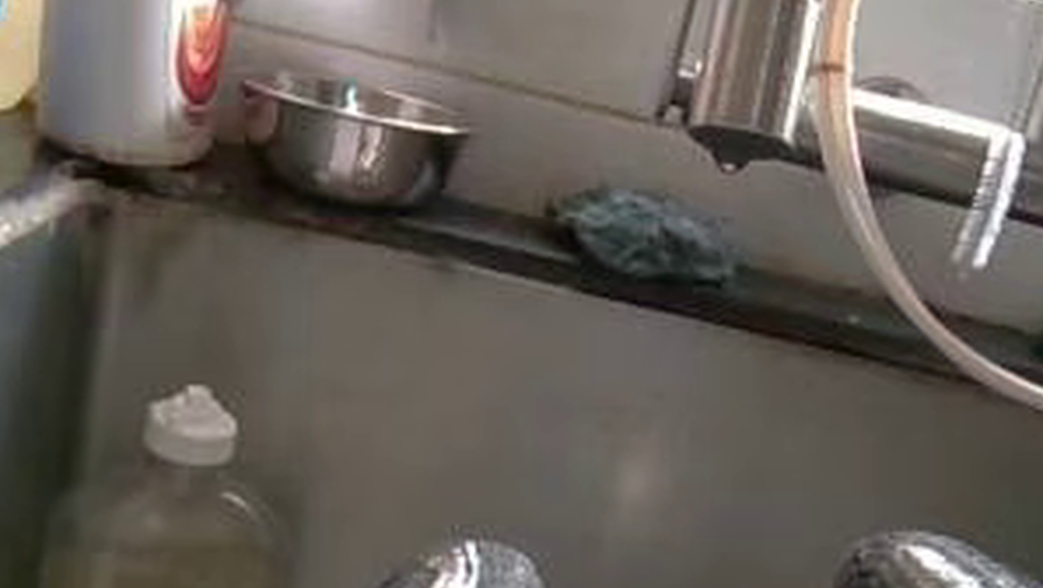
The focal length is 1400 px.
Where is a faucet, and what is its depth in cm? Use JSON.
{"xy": [740, 96], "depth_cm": 29.2}
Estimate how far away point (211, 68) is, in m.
0.495
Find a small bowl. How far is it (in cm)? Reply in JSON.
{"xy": [351, 145], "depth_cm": 48.8}
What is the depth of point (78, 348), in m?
0.475
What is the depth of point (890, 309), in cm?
53.6
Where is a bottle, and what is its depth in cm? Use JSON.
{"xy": [166, 565], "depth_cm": 47.1}
